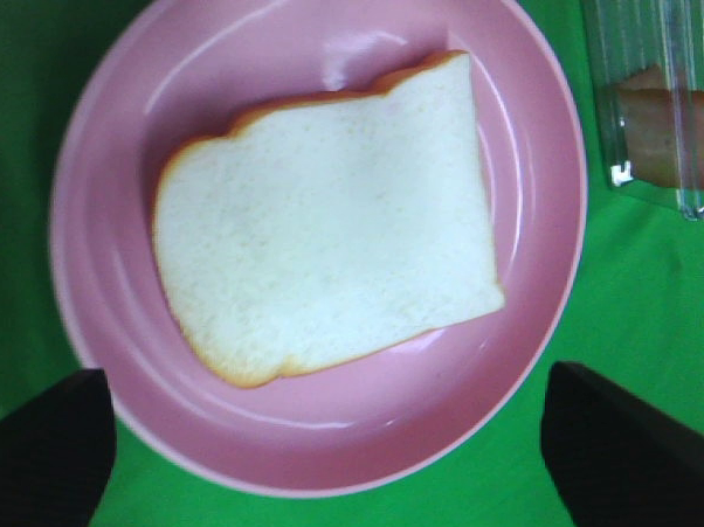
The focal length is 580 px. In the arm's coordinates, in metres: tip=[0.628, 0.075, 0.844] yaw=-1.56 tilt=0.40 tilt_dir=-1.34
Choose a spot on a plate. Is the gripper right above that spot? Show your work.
Plate: pixel (351, 427)
Where the gripper would land: (227, 280)
Error right in the picture ≈ 0.056 m
Error up in the picture ≈ -0.077 m
Picture right, in the arm's axes = (cos(yaw), sin(yaw)) = (cos(-1.56), sin(-1.56)) = (0.011, -1.000)
Picture up, in the arm's axes = (-sin(yaw), cos(yaw)) = (1.000, 0.011)
Move = error right * picture right + error up * picture up = 0.056 * (0.011, -1.000) + (-0.077) * (1.000, 0.011) = (-0.076, -0.057) m
Target = tip + move = (0.628, 0.075) + (-0.076, -0.057) = (0.552, 0.018) m
Distance to move = sqrt((-0.076)^2 + (-0.057)^2) = 0.095 m
Lined up (within 0.02 m)? 0.095 >= 0.02, so no
